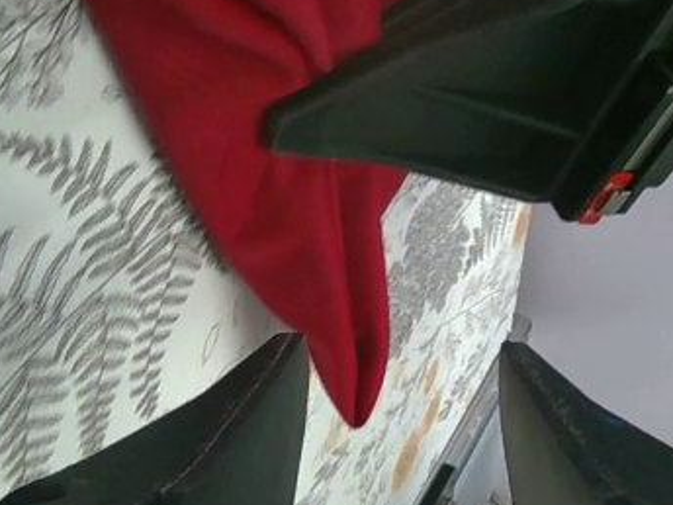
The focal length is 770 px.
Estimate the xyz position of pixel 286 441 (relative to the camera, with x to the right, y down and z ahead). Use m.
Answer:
(-0.007, 0.029, 0.118)

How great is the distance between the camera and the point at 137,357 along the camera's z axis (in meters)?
0.204

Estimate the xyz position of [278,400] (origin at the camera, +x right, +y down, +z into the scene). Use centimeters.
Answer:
(-0.8, 2.1, 11.3)

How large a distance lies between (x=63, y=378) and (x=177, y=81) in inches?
2.85

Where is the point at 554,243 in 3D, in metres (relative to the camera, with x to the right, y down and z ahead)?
(0.195, -0.008, 0.672)

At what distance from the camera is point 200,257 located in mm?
217

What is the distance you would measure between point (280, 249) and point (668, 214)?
19.00 inches

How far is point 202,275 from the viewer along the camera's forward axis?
220mm

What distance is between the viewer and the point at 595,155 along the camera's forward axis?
0.650 feet

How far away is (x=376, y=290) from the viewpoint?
0.227 meters

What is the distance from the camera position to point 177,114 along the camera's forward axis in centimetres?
17.6

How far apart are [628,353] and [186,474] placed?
678mm

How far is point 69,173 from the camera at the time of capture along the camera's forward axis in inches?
6.52

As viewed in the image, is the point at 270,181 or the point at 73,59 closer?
the point at 73,59

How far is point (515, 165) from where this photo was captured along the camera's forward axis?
20.9cm

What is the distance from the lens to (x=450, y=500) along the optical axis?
605 millimetres

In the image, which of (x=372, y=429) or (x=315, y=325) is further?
(x=372, y=429)

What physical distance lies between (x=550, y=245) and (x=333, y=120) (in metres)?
0.526

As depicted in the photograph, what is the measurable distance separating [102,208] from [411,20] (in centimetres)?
8.4

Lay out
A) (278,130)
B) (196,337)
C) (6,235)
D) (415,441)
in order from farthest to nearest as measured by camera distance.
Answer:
(415,441) > (196,337) > (278,130) > (6,235)

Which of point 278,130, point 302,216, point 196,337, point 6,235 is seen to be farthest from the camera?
point 196,337

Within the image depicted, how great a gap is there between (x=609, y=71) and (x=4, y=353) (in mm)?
153
